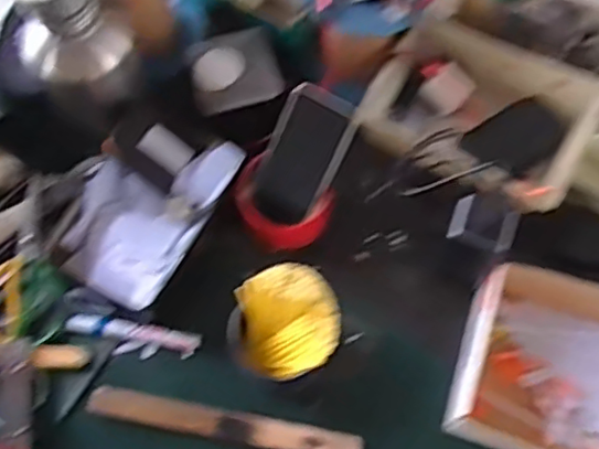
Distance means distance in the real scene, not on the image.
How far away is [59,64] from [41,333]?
298 mm

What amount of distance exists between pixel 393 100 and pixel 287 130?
0.552ft

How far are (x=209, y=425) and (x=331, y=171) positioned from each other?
30.0 centimetres

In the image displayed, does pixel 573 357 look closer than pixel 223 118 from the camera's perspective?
Yes

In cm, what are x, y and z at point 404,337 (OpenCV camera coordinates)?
(11.6, 12.5, 76.7)

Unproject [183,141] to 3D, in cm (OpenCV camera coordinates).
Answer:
(-13.7, -9.8, 81.1)

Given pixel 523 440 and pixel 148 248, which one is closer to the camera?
pixel 523 440

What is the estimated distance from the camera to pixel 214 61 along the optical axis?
0.840 metres

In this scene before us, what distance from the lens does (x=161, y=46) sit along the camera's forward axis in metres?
0.811

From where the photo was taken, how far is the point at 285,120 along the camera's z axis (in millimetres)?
756

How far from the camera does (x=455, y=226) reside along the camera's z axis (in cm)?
67.6

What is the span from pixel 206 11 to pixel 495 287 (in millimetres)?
505

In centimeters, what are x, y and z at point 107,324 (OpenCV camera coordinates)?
(-21.3, 11.1, 75.6)

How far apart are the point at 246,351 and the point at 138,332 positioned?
0.419ft

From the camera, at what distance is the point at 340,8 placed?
767mm

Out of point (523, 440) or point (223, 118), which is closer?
point (523, 440)

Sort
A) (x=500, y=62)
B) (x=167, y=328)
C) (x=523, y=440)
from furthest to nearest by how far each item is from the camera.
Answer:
(x=500, y=62)
(x=167, y=328)
(x=523, y=440)

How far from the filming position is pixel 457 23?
2.798ft

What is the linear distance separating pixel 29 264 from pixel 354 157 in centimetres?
40.3

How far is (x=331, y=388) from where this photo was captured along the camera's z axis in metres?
0.752

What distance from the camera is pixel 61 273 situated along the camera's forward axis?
768 mm

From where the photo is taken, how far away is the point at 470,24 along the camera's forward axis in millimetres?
856

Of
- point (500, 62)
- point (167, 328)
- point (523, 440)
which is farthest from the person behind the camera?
point (500, 62)
